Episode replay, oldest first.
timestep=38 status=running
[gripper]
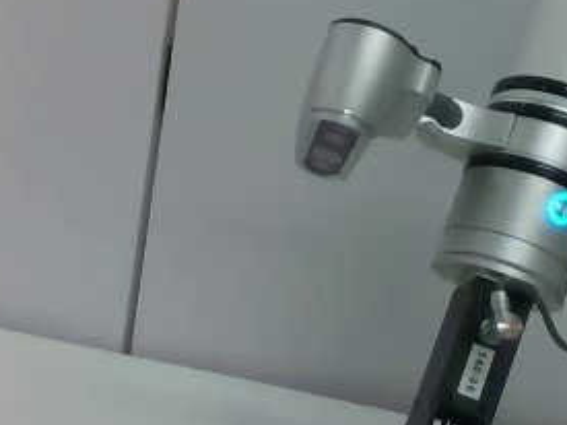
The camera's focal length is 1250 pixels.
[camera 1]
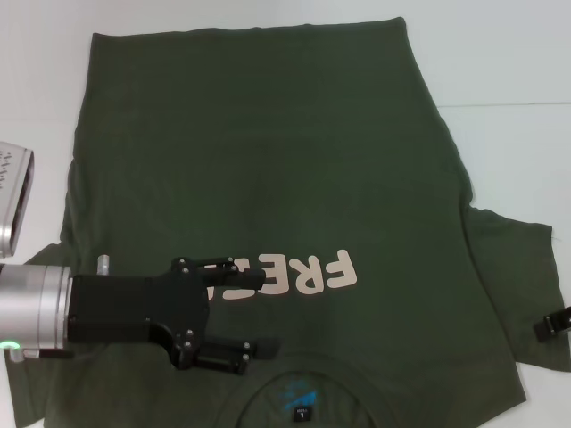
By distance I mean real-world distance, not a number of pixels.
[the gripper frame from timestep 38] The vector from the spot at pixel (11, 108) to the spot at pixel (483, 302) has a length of 427 mm.
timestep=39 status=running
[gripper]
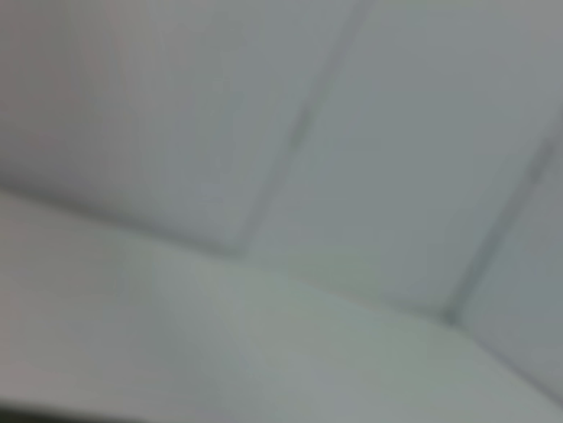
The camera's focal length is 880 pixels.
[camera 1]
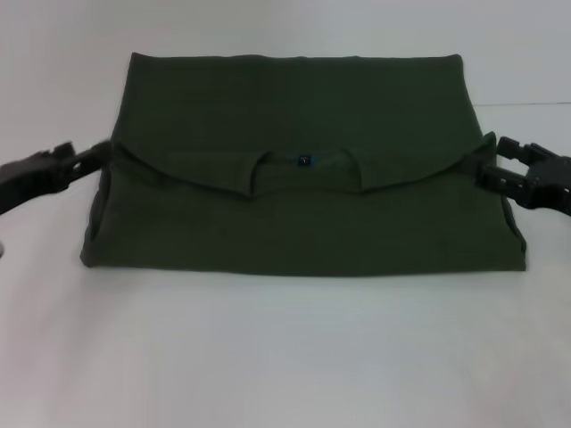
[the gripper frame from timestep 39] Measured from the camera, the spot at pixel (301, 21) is 959 mm away.
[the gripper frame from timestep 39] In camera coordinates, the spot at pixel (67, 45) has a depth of 862 mm.
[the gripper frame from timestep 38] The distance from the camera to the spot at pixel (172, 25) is 787 mm.
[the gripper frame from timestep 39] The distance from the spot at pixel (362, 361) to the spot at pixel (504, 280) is 406 mm.
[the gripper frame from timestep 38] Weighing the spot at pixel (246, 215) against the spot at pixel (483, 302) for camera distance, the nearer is the spot at pixel (483, 302).
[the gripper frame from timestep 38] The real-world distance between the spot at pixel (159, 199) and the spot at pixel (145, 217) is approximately 16 mm.
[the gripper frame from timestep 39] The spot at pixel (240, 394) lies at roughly 655 mm from the camera.
